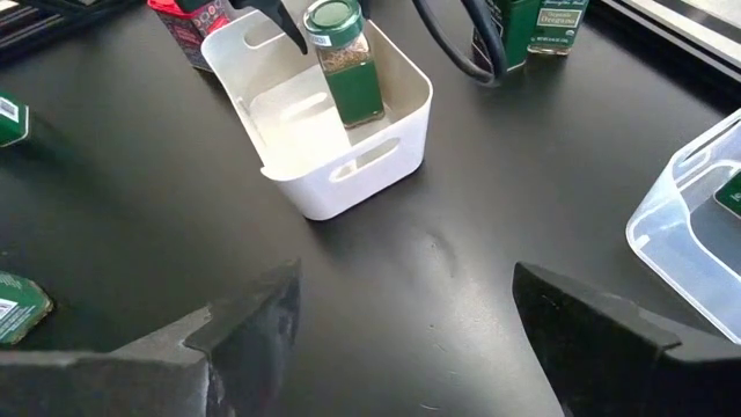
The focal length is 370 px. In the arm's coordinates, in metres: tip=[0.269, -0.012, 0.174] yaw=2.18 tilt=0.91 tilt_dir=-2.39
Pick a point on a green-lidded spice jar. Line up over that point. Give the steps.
Green-lidded spice jar: at (332, 19)
Going straight down, the gripper lands at: (433, 364)
Offset right in the picture ≈ -0.054 m
Offset up in the picture ≈ 0.229 m
Picture right, in the arm's axes = (cos(yaw), sin(yaw)) = (cos(2.18), sin(2.18)) = (-0.572, 0.820)
Picture up, in the arm's axes = (-sin(yaw), cos(yaw)) = (-0.820, -0.572)
Move = offset right × picture right + offset up × picture up = -0.054 × (-0.572, 0.820) + 0.229 × (-0.820, -0.572) = (-0.157, -0.175) m
New position = tip + move = (0.269, -0.012) + (-0.157, -0.175) = (0.112, -0.187) m
Length of the move = √((-0.157)² + (-0.175)²) = 0.235 m
Lined up before the move (within 0.02 m)? 0.235 ≥ 0.02, so no
